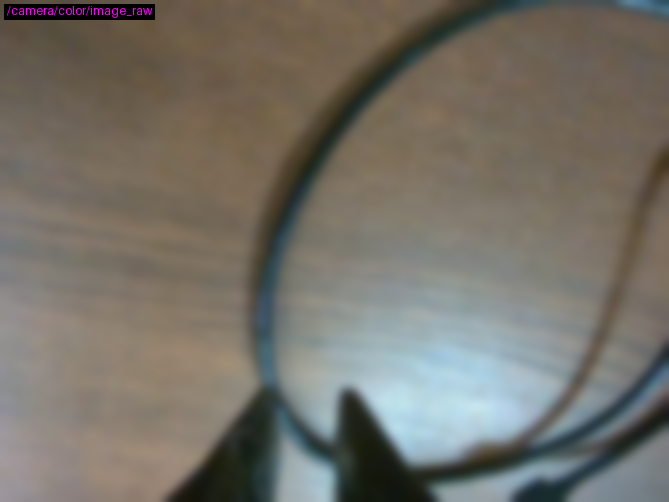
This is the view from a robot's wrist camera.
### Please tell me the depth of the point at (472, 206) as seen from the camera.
roughly 6.9 inches

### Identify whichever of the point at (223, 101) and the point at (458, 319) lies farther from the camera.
the point at (458, 319)

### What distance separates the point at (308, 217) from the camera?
roughly 6.4 inches

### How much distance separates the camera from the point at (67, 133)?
roughly 5.5 inches

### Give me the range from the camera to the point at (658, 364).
roughly 8.3 inches

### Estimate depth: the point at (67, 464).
roughly 6.6 inches

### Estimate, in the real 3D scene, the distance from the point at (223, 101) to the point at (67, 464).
roughly 5.8 inches

